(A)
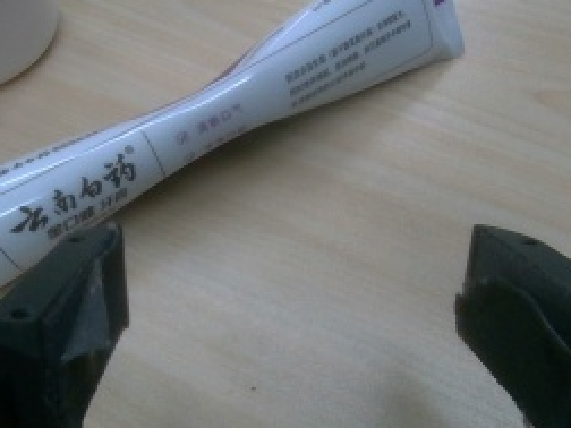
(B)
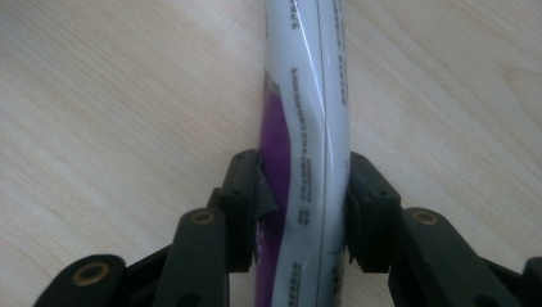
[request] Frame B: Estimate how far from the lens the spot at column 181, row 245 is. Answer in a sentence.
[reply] The picture puts the spot at column 181, row 245 at a depth of 5.8cm.
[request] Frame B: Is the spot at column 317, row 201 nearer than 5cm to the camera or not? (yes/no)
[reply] No
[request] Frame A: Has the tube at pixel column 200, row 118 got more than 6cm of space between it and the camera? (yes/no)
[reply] Yes
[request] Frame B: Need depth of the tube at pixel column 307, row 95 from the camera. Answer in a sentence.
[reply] The distance from the camera to the tube at pixel column 307, row 95 comes out to 7.7cm.
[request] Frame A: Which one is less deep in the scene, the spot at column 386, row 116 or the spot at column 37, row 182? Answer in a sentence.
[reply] Between the spot at column 386, row 116 and the spot at column 37, row 182, the one closer to the camera is the spot at column 37, row 182.
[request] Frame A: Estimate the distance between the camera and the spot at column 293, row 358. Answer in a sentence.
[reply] In camera coordinates, the spot at column 293, row 358 has a depth of 12.7cm.
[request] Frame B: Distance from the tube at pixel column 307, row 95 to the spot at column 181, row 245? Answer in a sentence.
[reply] The Euclidean distance from the spot at column 181, row 245 to the tube at pixel column 307, row 95 measures 4.9cm.
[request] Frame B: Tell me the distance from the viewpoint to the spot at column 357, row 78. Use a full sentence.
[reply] The distance from the camera to the spot at column 357, row 78 comes out to 11.5cm.
